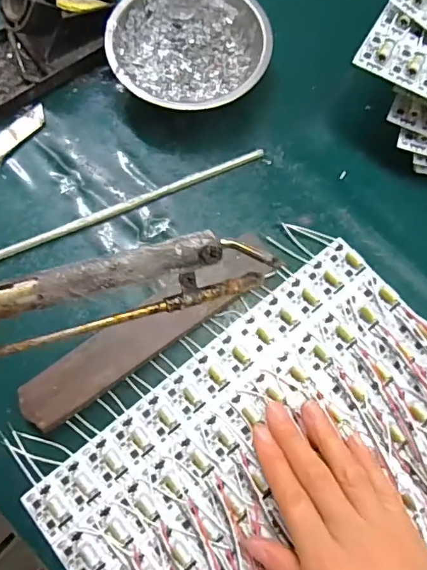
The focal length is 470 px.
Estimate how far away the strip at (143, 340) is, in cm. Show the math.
Edge pixels: (23, 418), (250, 257)
True span ≈ 19.4 cm
Apparent span = √((250 - 23)² + (418 - 257)²) = 278 px
Depth = focal length × true span / apparent span = 470 × 19.4 / 278 = 32.8 cm
